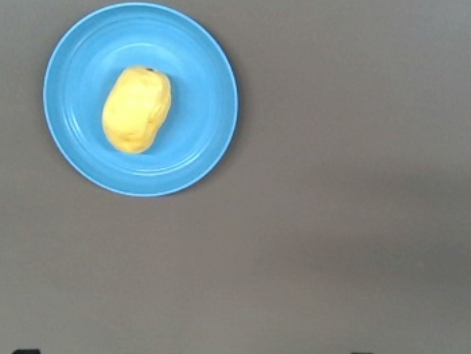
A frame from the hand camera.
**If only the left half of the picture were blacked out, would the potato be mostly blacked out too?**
yes

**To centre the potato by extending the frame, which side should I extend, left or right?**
left

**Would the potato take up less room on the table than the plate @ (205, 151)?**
yes

